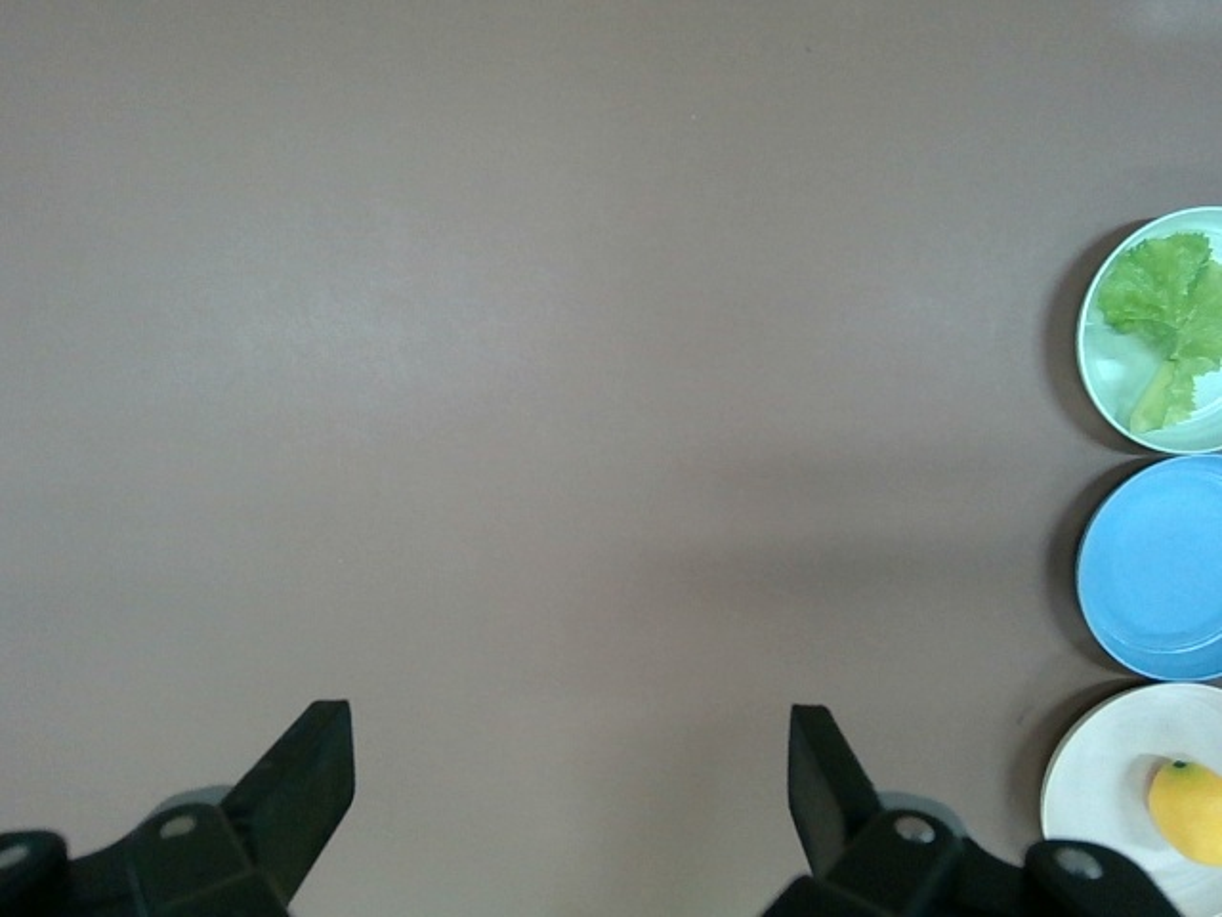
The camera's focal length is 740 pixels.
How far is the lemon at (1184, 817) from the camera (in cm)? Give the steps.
Physical size: about 7.3 cm
Edges: (1184, 763), (1184, 854)
Size in pixels = 854 - 763 = 91 px
Distance = focal length * physical size / size in pixels = 740 * 7.3 / 91 = 59.4 cm
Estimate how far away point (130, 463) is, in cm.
62.1
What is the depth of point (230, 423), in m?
0.618
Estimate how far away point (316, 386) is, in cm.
61.6
